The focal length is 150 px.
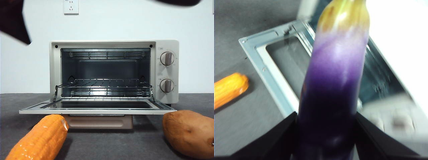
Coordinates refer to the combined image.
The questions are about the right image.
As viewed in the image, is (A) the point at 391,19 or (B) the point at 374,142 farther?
(A) the point at 391,19

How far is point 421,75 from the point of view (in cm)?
26.1

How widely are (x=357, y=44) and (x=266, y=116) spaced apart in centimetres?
31.0

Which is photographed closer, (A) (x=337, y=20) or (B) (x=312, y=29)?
(A) (x=337, y=20)

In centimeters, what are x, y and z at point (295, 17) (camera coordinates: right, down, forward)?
(-8.6, -18.7, 45.3)

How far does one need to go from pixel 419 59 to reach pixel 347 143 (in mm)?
240

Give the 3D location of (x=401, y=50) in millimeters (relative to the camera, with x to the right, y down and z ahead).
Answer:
(136, -51, 265)

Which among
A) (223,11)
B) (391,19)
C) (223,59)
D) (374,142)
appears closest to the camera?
(374,142)

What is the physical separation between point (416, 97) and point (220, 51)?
1.345ft

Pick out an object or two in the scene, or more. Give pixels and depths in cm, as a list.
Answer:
- dark grey worktop (248, 130): 31.8 cm
- corn cob (229, 88): 29.3 cm
- eggplant (336, 83): 8.3 cm

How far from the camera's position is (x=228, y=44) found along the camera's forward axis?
0.36 meters

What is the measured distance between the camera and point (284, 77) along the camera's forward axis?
38.4 centimetres

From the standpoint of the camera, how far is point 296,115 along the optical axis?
0.11 metres

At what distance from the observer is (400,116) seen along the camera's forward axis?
0.924ft

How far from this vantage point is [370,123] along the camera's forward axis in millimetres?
96

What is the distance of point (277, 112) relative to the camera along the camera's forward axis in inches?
13.79

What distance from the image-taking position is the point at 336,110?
3.28 inches
